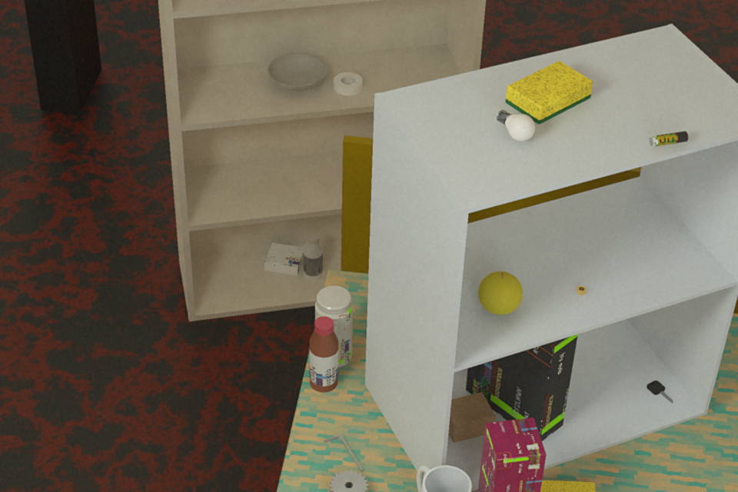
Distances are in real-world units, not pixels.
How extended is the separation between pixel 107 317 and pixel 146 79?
3.332 ft

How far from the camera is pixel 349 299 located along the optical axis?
230.7 cm

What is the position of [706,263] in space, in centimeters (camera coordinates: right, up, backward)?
(50.5, -2.6, -216.3)

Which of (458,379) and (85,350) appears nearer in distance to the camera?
(458,379)

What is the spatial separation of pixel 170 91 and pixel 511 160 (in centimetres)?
139.2

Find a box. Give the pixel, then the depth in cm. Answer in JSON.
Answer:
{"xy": [469, 417], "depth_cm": 224.6}

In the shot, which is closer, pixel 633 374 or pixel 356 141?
pixel 633 374

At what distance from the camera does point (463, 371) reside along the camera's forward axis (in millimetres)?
2374

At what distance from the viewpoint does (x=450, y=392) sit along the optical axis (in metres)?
2.01

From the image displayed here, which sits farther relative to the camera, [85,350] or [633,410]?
[85,350]

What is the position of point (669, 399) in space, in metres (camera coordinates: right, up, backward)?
(0.484, -0.247, -2.334)

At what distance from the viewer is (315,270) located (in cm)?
357.9

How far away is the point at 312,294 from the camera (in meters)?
3.56

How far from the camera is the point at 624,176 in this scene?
103.88 inches

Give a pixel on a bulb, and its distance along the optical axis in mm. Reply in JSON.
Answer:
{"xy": [517, 124], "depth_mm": 1884}

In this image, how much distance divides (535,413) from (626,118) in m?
0.52

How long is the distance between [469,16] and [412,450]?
1259 millimetres

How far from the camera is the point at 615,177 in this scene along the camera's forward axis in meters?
2.64

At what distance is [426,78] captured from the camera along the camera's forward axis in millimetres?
3280
